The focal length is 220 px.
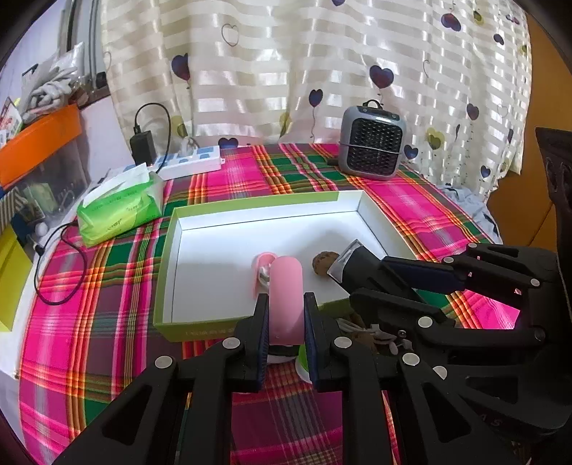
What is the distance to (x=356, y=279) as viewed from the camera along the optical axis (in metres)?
0.120

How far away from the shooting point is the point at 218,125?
1.407ft

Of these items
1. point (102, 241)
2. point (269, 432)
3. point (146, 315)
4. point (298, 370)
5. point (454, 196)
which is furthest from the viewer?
point (454, 196)

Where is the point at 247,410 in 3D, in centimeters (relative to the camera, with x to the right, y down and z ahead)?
(-2.8, 12.7, 12.0)

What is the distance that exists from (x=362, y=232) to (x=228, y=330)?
0.646ft

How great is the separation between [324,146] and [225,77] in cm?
28.5

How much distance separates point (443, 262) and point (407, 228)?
19.4 centimetres

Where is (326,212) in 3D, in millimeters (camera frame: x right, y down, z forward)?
(54, -27, 290)

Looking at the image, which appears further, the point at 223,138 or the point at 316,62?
the point at 223,138

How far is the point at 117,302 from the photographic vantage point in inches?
6.88

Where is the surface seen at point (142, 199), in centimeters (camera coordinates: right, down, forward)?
(-19.2, -4.7, 25.2)

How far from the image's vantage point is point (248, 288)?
0.663 ft

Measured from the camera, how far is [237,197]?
32.0 cm

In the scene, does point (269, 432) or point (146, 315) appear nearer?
point (269, 432)

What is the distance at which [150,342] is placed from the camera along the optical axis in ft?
0.495

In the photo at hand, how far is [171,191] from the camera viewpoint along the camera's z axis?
0.334 metres

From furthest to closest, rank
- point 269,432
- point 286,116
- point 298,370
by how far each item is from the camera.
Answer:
point 286,116, point 298,370, point 269,432

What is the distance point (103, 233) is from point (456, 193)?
814 mm

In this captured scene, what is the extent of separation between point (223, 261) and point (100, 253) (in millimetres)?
183

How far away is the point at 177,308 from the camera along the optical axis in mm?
179

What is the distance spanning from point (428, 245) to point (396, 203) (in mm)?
100

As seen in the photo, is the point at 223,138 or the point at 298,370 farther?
the point at 223,138

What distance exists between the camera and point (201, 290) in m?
0.196
